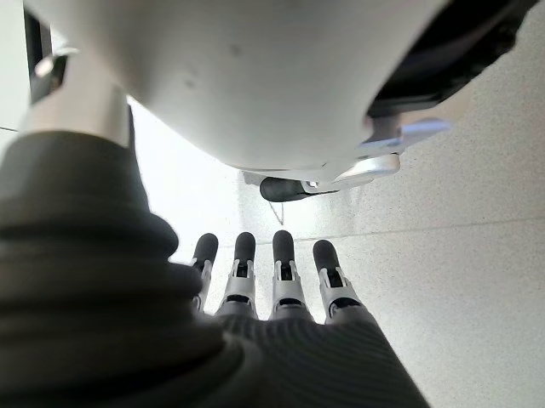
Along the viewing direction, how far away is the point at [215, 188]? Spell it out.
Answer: Fifty-five centimetres.
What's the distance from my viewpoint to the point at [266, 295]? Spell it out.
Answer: Fifty-three centimetres.
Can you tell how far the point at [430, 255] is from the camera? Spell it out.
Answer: Fifty-one centimetres.
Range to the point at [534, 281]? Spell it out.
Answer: Forty-eight centimetres.
